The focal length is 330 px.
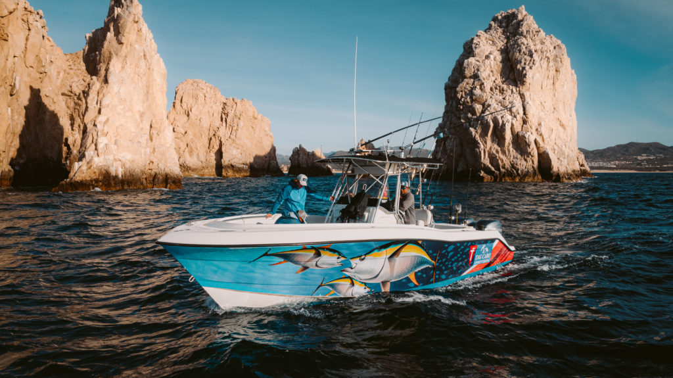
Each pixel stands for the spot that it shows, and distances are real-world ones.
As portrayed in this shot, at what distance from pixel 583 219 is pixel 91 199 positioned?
79.6ft

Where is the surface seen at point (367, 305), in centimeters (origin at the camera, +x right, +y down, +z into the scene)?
(53, 202, 570)

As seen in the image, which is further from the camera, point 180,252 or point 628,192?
point 628,192

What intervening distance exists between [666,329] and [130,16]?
38.2 meters

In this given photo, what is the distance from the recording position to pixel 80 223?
439 inches

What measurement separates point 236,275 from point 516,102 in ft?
168

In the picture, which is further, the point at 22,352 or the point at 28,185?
the point at 28,185

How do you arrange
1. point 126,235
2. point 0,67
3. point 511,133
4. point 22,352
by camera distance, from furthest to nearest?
1. point 511,133
2. point 0,67
3. point 126,235
4. point 22,352

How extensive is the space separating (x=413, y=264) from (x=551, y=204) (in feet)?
55.7

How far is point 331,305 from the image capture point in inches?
223

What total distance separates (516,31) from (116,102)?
2340 inches

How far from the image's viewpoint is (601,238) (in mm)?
10266

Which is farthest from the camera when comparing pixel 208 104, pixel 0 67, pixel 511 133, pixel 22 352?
pixel 208 104

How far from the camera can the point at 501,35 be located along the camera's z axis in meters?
57.0

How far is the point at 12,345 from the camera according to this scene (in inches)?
160

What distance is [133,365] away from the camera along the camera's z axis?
3.81 meters

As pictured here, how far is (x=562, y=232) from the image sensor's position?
11438 millimetres

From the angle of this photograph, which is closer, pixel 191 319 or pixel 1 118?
pixel 191 319

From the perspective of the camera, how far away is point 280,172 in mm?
79125

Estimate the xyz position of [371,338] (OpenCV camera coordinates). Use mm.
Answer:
(488, 2121, 4656)

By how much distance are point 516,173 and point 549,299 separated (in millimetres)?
43938

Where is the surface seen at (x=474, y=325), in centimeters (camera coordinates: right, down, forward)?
(216, 212, 513)

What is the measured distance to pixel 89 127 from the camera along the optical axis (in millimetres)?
25344
